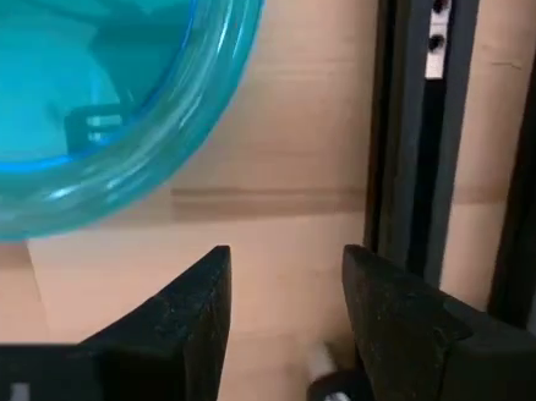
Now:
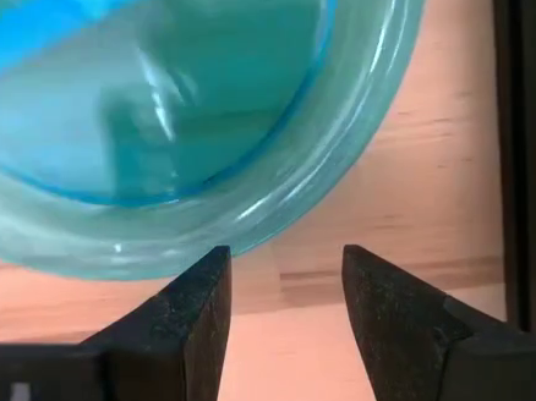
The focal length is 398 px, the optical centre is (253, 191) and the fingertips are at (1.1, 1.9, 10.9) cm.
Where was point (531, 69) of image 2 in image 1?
[400, 20]
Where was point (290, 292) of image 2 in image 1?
[181, 208]
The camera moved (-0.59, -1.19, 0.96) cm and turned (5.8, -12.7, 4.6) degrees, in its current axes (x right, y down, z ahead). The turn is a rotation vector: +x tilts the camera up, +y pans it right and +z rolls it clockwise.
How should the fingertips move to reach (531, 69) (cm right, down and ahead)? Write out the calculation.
Match in image 1: (400, 20)
Lens distortion: small
With the camera's turn undone = (400, 20) rotated by (-5.8, 12.7, -4.6) degrees = (488, 35)
Disparity in x = 488 − 531 = -43 px
Pixels from centre = 488 − 253 = 235 px
Depth = (focal length × move right − pixels from centre × move ahead) ÷ disparity = (398 × (-0.59) − 235 × 0.96) ÷ (-43) = (-234.82 − 225.6) ÷ (-43) = -460.42 ÷ (-43) = 10.7 cm
Right of the camera ≈ 7.6 cm
Down from the camera ≈ -3.4 cm
From the fingertips = (right, down, depth) − fingertips = (7.6, -3.4, 10.7) − (1.1, 1.9, 10.9) = (6.5, -5.3, -0.2) cm
Would closing now pinch that exact spot? no
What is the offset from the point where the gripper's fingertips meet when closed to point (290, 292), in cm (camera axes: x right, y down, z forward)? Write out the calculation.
Match in image 1: (181, 208)
Lens distortion: small
With the camera's turn undone = (181, 208) rotated by (-5.8, 12.7, -4.6) degrees = (273, 250)
Disparity in y = 250 − 292 = -42 px
Pixels from centre = 250 − 191 = 59 px
Depth = (focal length × move down − pixels from centre × move ahead) ÷ disparity = (398 × (-1.19) − 59 × 0.96) ÷ (-42) = (-473.62 − 56.64) ÷ (-42) = -530.26 ÷ (-42) = 12.6 cm
Right of the camera = (x − centre x) × depth ÷ focal length = (290 − 253) × 12.6 ÷ 398 = 1.2 cm
Down from the camera = (y − centre y) × depth ÷ focal length = (292 − 191) × 12.6 ÷ 398 = 3.2 cm
From the fingertips = (right, down, depth) − fingertips = (1.2, 3.2, 12.6) − (1.1, 1.9, 10.9) = (0.1, 1.3, 1.7) cm
Would closing now pinch that exact spot? no
